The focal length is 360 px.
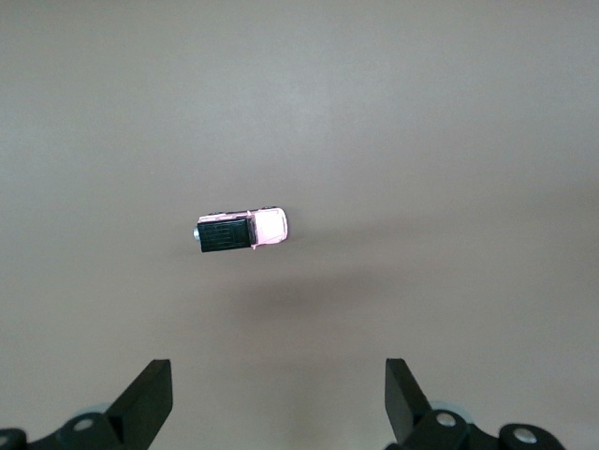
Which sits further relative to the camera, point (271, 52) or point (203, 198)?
point (203, 198)

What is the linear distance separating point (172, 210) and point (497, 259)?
50.5cm

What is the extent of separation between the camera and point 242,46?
0.504m

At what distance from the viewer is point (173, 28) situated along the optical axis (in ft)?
1.639

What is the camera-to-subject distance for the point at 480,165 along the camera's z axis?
53.5 cm

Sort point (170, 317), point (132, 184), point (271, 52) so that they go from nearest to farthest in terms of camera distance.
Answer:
1. point (271, 52)
2. point (132, 184)
3. point (170, 317)

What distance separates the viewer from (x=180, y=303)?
574mm

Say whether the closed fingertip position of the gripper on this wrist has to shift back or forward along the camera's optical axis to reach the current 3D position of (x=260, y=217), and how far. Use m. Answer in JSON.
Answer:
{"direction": "forward", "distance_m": 0.359}

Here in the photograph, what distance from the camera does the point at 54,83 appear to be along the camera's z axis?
513 millimetres

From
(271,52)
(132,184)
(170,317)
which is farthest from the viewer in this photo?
(170,317)

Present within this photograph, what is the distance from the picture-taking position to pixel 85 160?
1.748 feet

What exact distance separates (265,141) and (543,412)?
64.1 cm

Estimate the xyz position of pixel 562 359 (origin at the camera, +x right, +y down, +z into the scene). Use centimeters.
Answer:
(42.9, 21.4, 59.1)

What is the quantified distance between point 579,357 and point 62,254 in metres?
0.847

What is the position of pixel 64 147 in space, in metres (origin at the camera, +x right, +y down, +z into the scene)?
(-0.351, -0.120, 0.529)

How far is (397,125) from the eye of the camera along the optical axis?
52.4cm

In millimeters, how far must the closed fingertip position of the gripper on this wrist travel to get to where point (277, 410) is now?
507

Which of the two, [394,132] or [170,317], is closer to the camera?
[394,132]

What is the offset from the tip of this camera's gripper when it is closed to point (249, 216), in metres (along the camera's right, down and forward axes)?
(-0.065, -0.081, 0.350)

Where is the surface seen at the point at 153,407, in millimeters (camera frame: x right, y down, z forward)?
(-55, 66, 133)

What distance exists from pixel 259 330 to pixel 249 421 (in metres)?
0.168

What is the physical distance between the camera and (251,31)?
0.500 metres

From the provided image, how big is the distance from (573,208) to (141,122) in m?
0.657

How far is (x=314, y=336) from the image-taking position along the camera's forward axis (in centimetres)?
58.4

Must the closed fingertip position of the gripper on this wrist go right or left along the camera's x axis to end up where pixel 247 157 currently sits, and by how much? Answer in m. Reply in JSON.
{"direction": "left", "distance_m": 0.070}

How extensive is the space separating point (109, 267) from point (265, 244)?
0.828 ft

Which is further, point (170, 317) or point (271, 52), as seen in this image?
point (170, 317)
